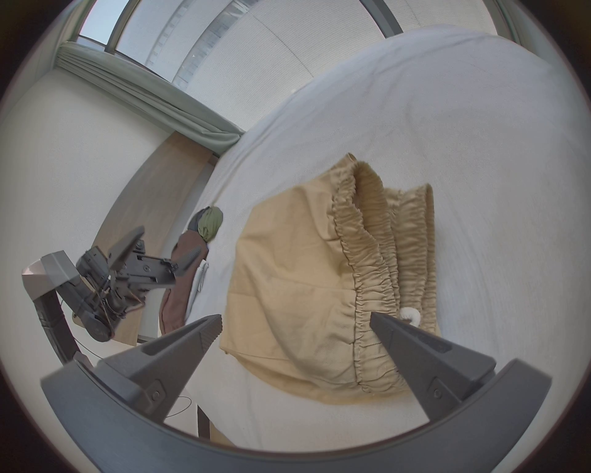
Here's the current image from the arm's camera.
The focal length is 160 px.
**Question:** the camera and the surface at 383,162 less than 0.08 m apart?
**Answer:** No.

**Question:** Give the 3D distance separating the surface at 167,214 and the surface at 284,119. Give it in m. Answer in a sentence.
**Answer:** The estimated distance from the surface at 284,119 to the surface at 167,214 is 0.89 m.

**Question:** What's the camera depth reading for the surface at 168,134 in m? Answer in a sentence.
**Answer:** From the lens, the surface at 168,134 is about 0.94 m away.

